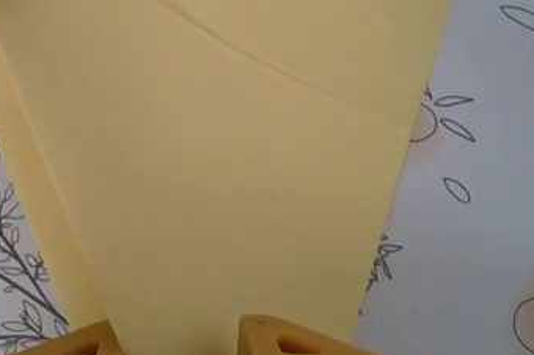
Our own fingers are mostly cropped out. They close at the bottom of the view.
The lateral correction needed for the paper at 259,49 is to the right.
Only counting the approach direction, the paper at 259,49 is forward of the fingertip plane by 37mm.
